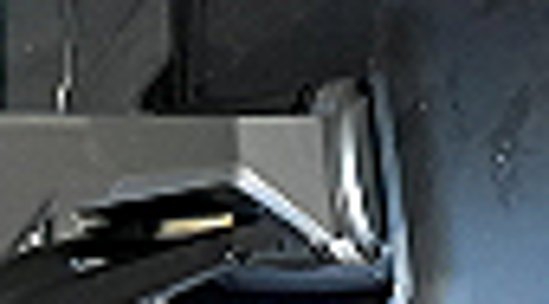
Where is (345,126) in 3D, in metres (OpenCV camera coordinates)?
(0.044, -0.016, 0.344)

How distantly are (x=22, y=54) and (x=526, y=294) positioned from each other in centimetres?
51.8

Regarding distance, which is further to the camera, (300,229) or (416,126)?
(416,126)

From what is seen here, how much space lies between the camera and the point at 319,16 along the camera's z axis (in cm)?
47.6

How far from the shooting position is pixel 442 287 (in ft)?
1.279

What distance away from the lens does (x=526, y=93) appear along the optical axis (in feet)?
1.235

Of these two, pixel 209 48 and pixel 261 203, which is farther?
pixel 209 48

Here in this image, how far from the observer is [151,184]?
0.212 meters

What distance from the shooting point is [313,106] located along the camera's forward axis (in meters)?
0.352

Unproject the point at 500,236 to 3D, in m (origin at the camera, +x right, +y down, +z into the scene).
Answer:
(0.152, 0.056, 0.377)

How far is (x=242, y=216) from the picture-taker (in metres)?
0.299

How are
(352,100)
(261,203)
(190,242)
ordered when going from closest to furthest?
(190,242) < (261,203) < (352,100)

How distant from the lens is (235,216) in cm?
30.2

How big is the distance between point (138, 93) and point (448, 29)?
277mm

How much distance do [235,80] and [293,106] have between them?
0.483 ft

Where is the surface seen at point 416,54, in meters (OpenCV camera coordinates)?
(0.104, -0.071, 0.409)

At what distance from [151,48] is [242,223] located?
27.6cm

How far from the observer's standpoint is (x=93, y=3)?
552mm

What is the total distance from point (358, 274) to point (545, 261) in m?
0.140

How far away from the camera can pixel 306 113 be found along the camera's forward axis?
0.351m

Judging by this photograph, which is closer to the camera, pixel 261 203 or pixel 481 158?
pixel 261 203

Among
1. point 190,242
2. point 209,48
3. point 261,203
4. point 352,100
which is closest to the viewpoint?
point 190,242
